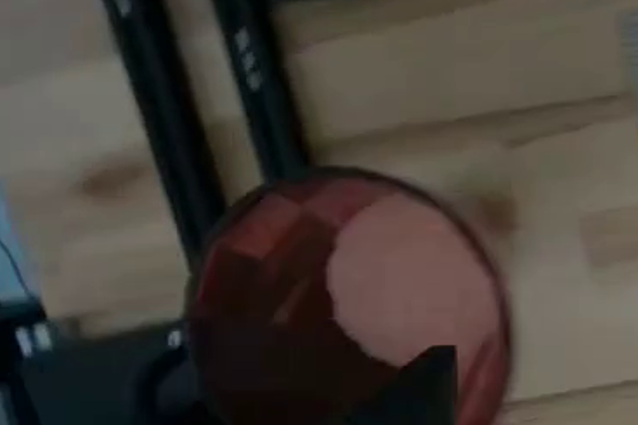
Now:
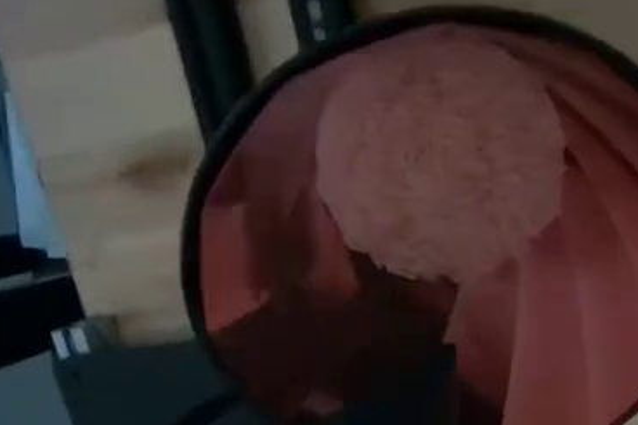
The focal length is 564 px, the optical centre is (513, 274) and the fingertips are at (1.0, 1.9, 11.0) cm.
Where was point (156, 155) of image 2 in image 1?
[111, 167]
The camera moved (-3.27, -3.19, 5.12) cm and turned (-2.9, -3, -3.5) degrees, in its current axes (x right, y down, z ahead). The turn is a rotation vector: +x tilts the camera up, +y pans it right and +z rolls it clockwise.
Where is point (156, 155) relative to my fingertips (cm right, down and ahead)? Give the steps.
Match in image 1: (111, 167)
Lens distortion: small
With the camera's turn undone = (111, 167) rotated by (2.9, 3, 3.5) degrees = (157, 118)
Shift in y = 118 − 155 = -37 px
Pixels from centre = 118 − 274 = -156 px
Depth = (focal length × move down − pixels from centre × move ahead) ÷ shift = (564 × (-3.19) − (-156) × 5.12) ÷ (-37) = (-1799.16 − (-798.72)) ÷ (-37) = -1000.44 ÷ (-37) = 27.0 cm
Right of the camera ≈ -17.3 cm
Down from the camera ≈ -5.8 cm
From the fingertips = (right, down, depth) − fingertips = (-17.3, -5.8, 27.0) − (1.0, 1.9, 11.0) = (-18.3, -7.7, 16.0) cm
Between the fingers? no
